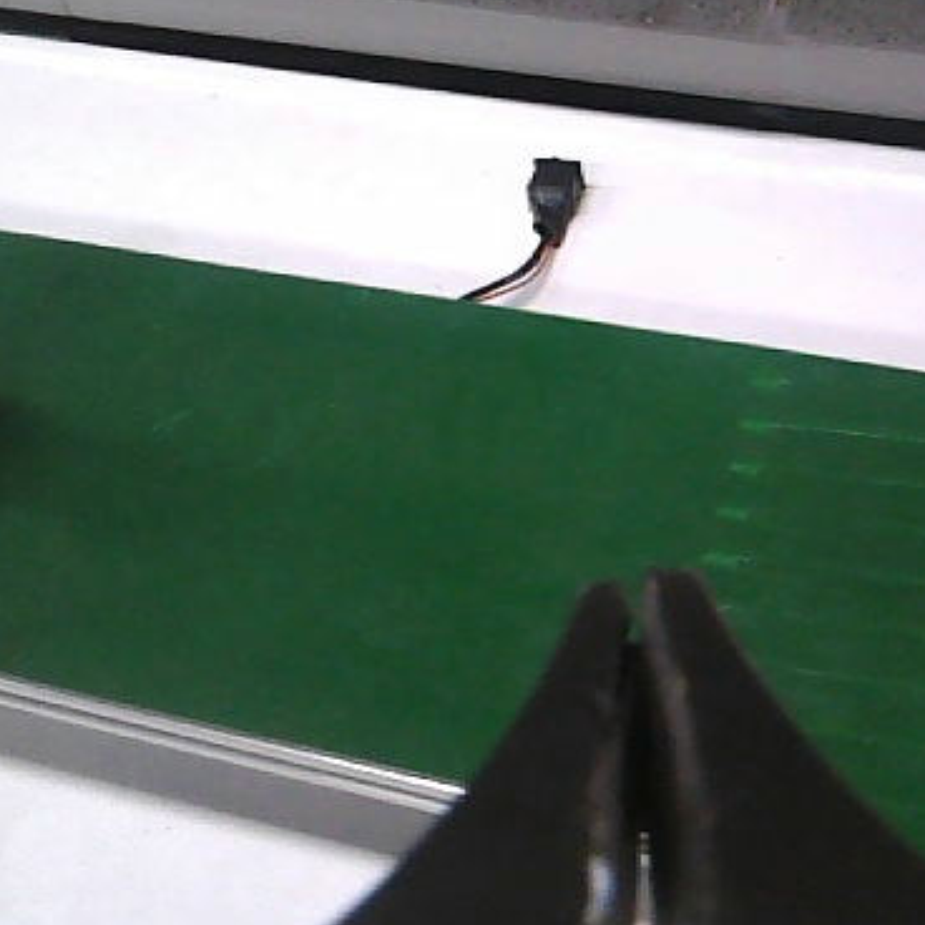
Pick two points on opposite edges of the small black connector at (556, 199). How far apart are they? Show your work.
Real size ≈ 3.7 cm
Edges: (556, 159), (556, 245)
Size in pixels = 245 − 159 = 86 px
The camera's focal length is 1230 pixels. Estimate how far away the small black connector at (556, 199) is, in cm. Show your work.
Depth = focal length × real size / size in pixels = 1230 × 3.7 / 86 = 52.9 cm
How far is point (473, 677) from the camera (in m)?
0.313
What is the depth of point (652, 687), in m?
0.095
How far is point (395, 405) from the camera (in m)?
0.369
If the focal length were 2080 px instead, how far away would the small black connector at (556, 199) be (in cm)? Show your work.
Depth = focal length × real size / size in pixels = 2080 × 3.7 / 86 = 89.5 cm
